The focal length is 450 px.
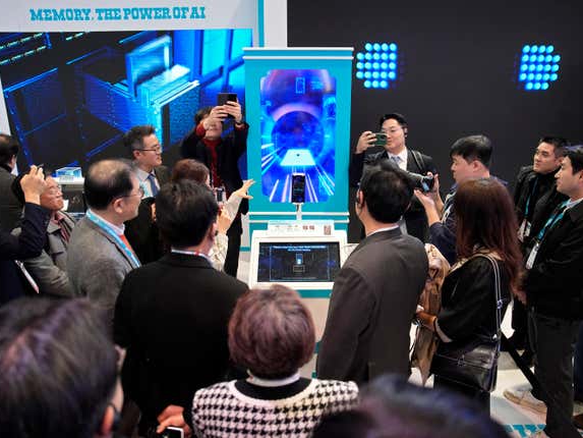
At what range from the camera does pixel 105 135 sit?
208 inches

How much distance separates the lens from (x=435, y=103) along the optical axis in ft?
15.7

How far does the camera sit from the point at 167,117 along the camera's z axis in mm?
5182

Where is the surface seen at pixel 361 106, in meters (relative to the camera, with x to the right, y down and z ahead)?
(0.76, -1.21, 4.82)

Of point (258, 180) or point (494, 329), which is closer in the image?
point (494, 329)

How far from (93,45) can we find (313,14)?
8.04 ft

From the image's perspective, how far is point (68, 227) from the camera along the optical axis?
2.68 metres

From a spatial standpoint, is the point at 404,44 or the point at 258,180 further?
the point at 404,44

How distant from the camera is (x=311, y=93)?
339cm

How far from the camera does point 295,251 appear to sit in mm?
2782

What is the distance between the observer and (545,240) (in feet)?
8.39

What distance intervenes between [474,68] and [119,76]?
3870 millimetres

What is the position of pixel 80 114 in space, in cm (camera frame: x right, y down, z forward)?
(-242, -120, 523)

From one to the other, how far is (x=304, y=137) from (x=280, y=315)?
244cm

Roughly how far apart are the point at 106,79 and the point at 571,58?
16.5ft

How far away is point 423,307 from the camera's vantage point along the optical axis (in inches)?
85.1

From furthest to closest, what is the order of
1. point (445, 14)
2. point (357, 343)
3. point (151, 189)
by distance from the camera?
point (445, 14), point (151, 189), point (357, 343)

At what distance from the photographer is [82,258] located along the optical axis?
1.90 metres

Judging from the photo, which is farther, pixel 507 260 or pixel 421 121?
pixel 421 121

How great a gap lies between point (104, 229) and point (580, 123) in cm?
497

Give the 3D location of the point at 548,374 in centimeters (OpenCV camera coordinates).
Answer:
(148, 89, 253)

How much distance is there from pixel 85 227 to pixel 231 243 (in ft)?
7.48

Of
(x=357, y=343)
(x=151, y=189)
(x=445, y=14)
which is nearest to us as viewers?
(x=357, y=343)
